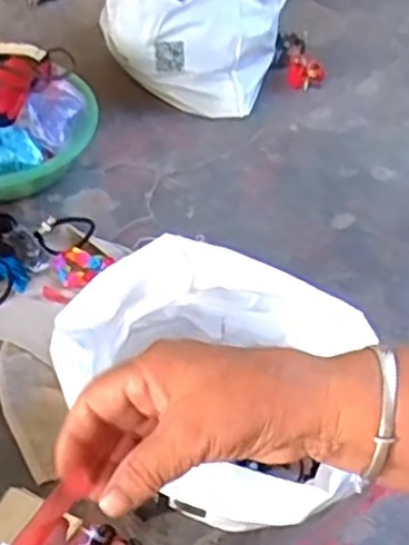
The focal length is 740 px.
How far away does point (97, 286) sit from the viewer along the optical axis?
0.643 metres

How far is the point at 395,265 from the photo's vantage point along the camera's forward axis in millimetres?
853

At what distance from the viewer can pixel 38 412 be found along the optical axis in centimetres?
71.1

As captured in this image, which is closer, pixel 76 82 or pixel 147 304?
pixel 147 304

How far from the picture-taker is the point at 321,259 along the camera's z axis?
2.821 ft

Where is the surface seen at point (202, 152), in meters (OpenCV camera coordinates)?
(-0.002, -0.156, 1.004)

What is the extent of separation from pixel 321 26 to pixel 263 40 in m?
0.210

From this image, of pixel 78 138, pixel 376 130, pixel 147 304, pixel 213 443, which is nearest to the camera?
pixel 213 443

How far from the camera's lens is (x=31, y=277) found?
818 mm

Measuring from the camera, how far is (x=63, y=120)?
0.891 meters

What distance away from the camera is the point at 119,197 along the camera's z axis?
0.942 metres

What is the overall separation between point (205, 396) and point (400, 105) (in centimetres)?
86.1

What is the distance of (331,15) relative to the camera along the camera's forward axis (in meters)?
1.259

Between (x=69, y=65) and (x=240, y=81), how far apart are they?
239mm

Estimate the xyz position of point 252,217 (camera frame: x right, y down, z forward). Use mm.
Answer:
(59, -65, 908)

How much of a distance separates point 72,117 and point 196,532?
513 mm

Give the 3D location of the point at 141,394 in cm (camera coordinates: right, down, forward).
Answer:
(-3.0, 5.8, 34.3)

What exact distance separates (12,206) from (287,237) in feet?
1.107

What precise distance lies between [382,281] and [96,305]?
0.349 metres

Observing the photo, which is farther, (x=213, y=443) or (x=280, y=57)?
(x=280, y=57)

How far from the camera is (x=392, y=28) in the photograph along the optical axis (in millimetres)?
1222

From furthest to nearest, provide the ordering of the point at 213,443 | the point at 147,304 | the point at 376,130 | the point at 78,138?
the point at 376,130 → the point at 78,138 → the point at 147,304 → the point at 213,443
